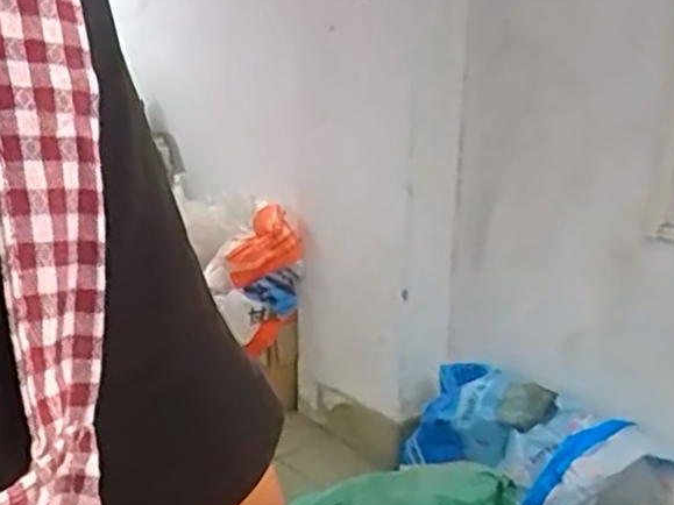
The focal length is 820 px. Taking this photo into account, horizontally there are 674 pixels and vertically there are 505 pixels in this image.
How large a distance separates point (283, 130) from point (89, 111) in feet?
6.248

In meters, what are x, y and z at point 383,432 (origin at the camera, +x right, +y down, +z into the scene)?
(0.112, 0.435, 1.956)

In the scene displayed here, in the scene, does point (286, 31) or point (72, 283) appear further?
point (286, 31)

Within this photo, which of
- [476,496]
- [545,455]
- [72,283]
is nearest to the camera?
[72,283]

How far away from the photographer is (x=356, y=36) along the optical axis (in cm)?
194.7

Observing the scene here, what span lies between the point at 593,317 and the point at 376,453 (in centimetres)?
60.2

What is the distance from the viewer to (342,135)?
1993 millimetres

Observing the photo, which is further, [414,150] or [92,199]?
[414,150]

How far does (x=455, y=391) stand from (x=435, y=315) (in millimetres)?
193

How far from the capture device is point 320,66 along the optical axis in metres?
2.005

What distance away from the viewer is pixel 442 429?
5.596 feet

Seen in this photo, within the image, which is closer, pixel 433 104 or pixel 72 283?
pixel 72 283

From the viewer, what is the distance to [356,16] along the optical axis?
1.954 m

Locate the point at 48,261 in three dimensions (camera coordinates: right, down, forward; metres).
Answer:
(-0.070, 0.002, 0.197)

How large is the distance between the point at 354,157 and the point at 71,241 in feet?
5.885

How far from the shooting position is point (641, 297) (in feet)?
5.311

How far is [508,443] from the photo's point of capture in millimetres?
1616

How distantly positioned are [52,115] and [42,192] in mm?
20

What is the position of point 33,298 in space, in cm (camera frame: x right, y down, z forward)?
(-7.3, 1.1, 19.4)

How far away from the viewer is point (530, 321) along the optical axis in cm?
191.6

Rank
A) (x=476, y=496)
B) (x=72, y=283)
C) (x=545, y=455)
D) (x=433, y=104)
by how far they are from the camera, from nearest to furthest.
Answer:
1. (x=72, y=283)
2. (x=476, y=496)
3. (x=545, y=455)
4. (x=433, y=104)

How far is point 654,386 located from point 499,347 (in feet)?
1.491

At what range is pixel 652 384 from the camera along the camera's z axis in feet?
5.460
